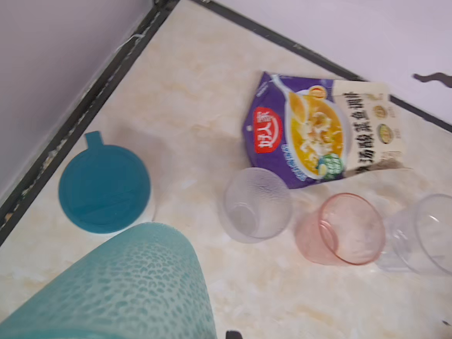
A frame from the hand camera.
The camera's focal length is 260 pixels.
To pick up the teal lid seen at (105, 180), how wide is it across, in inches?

3.3 inches.

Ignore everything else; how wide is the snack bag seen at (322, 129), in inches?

8.9 inches.

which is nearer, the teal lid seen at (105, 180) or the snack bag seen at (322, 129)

The teal lid.

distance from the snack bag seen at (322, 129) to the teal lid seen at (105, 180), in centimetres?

30.6 centimetres.

